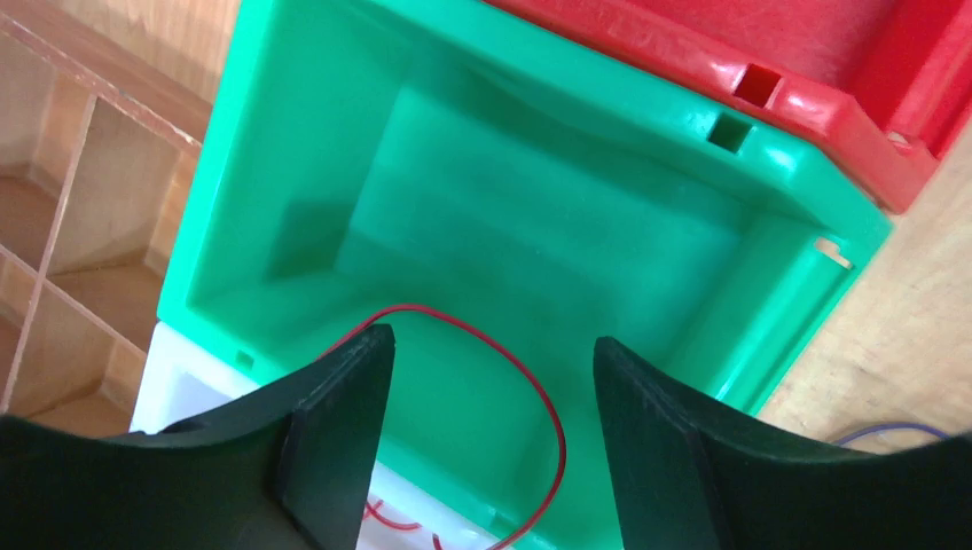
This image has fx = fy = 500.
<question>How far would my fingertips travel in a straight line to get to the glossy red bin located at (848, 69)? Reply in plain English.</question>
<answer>About 141 mm from the glossy red bin located at (848, 69).</answer>
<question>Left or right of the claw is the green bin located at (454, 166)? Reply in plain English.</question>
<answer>The answer is left.</answer>
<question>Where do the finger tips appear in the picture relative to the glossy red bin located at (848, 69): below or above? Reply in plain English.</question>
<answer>In the picture, the finger tips are below the glossy red bin located at (848, 69).</answer>
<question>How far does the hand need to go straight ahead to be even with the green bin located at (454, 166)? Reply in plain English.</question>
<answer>Still 80 mm.</answer>
